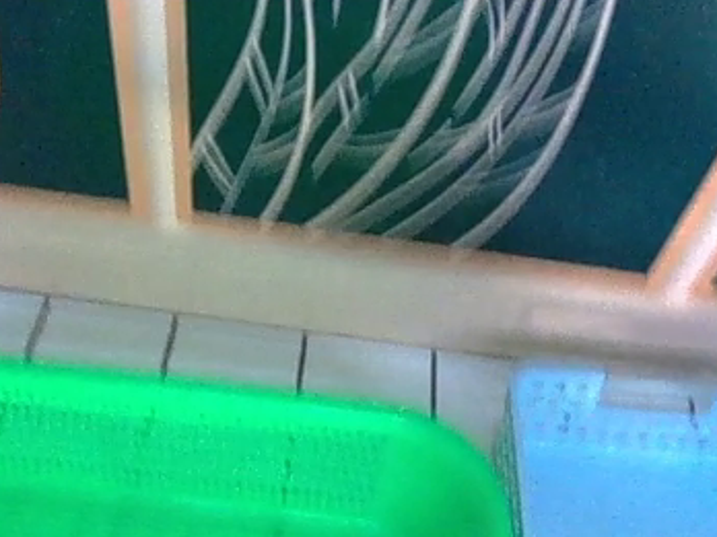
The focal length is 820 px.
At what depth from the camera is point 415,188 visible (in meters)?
0.509

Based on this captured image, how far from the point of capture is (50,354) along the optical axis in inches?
22.87

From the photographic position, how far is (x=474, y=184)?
19.84 inches

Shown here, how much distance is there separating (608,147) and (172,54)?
25.3 centimetres

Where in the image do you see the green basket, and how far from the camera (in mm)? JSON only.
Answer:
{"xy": [190, 406], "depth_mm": 468}

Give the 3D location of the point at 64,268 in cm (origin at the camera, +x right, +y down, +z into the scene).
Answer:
(-21.5, 0.0, 58.7)

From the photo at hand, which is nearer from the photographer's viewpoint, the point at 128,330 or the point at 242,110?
the point at 242,110

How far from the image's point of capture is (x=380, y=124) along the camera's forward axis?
1.559 feet

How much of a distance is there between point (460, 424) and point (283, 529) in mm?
152

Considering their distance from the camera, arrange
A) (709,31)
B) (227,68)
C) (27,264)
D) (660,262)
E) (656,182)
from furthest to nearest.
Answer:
(27,264) > (660,262) > (656,182) > (227,68) > (709,31)

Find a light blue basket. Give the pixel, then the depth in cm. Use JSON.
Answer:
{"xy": [641, 509], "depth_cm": 56.0}

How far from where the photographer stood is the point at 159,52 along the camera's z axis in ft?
1.468

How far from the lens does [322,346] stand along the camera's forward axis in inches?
24.25

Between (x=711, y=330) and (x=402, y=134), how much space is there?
0.912 feet

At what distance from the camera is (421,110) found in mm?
465

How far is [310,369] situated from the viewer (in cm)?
60.2

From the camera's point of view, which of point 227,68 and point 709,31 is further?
point 227,68

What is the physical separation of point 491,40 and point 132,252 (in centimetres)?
28.8

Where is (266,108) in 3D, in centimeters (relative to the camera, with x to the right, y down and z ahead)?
(-5.3, -9.3, 47.1)
